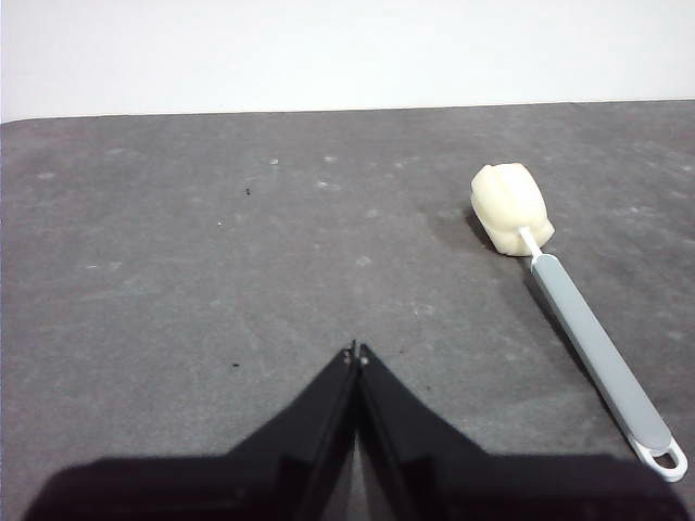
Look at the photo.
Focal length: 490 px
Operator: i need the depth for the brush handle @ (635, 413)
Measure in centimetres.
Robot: That's 25.1 cm.
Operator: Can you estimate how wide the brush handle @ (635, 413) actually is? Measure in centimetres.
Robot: Probably around 2.0 cm.
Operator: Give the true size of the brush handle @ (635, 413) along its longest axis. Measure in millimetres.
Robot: About 159 mm, I think.
